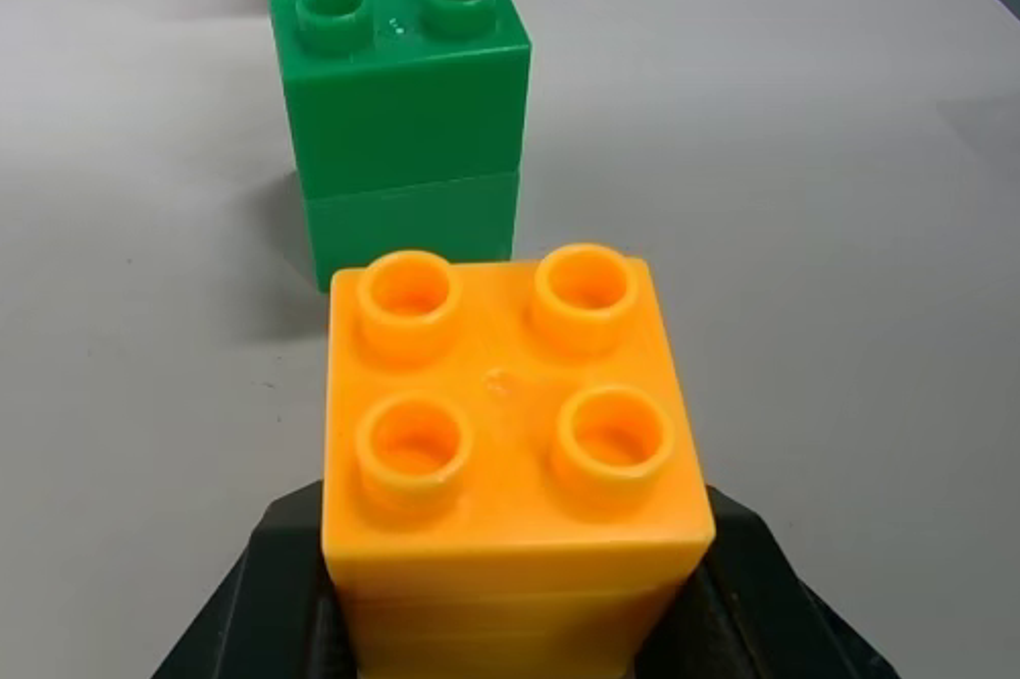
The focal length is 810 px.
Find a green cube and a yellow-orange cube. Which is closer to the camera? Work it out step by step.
Green cube: pixel (402, 109), depth ~ 9.8 cm
Yellow-orange cube: pixel (508, 465), depth ~ 7.0 cm
Compare the depths: 7.0 < 9.8
Answer: yellow-orange cube
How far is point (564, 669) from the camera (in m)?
0.08
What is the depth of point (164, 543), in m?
0.10
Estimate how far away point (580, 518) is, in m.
0.07
